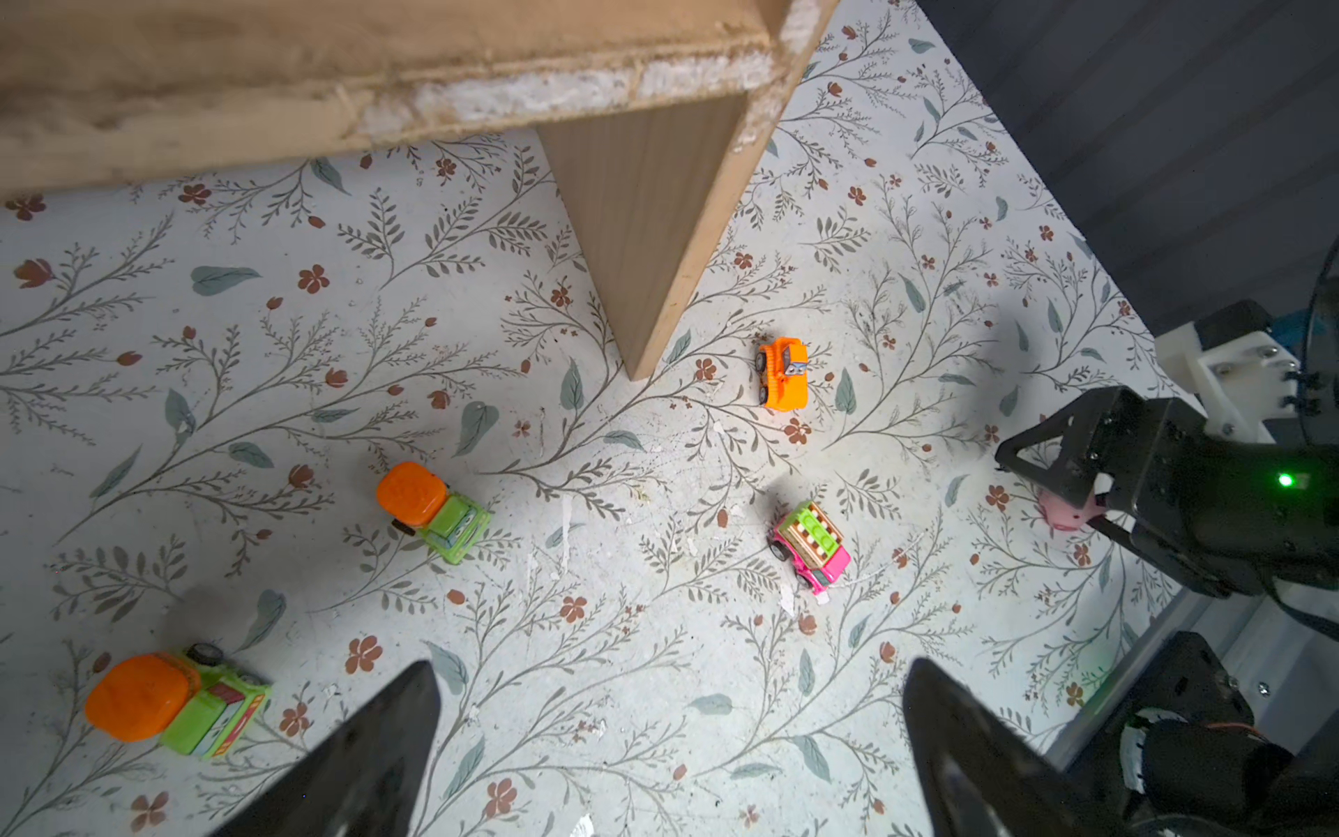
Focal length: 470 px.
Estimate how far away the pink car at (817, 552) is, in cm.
27.0
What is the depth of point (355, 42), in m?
0.08
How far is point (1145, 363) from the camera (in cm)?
42.1
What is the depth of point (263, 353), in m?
0.26
